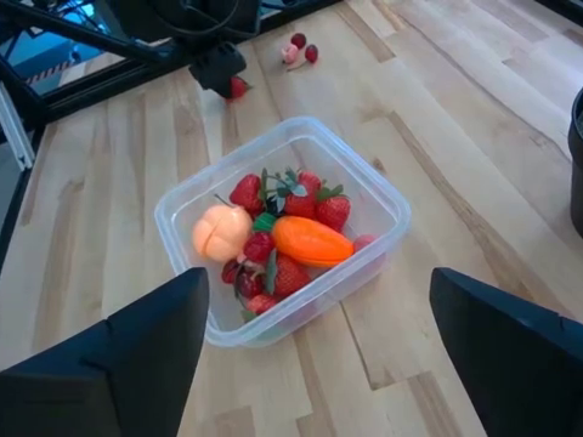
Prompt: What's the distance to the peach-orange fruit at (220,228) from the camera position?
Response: Roughly 342 mm.

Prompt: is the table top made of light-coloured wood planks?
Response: yes, it is

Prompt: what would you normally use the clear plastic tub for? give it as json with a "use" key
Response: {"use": "storing or carrying food and small items"}

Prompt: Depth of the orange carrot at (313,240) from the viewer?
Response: Roughly 318 mm.

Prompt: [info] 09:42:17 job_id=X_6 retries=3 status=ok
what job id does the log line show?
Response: the job id in the log is X_6.

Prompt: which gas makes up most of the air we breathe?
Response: nitrogen

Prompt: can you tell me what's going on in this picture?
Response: a clear plastic container holding strawberries and other fruit-like items sits on a wooden table, with dark gripper fingers in the foreground and a few more small red pieces further back.

